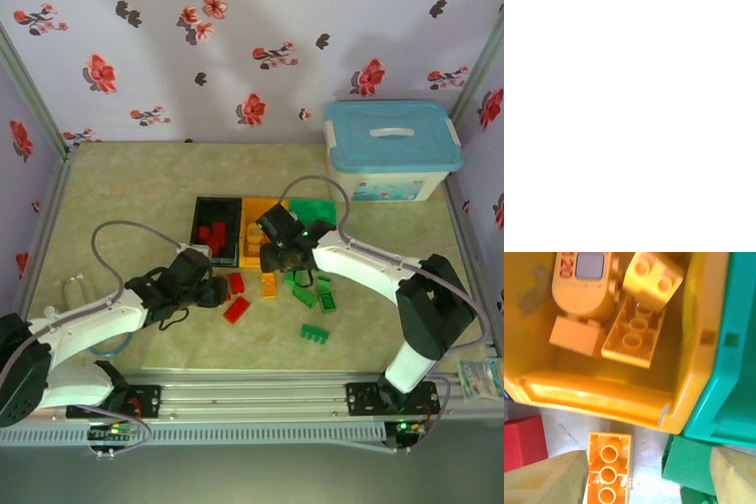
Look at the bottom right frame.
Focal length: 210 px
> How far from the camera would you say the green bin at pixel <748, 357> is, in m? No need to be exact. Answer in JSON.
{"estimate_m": 0.16}
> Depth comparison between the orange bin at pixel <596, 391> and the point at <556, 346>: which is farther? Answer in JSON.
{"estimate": "point at <556, 346>"}
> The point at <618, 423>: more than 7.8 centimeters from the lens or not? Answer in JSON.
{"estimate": true}
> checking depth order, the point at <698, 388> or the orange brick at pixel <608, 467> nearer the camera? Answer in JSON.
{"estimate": "point at <698, 388>"}
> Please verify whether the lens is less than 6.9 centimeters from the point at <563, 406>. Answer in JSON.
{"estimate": false}
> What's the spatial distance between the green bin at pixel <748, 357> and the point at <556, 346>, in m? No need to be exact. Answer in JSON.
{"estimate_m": 0.16}
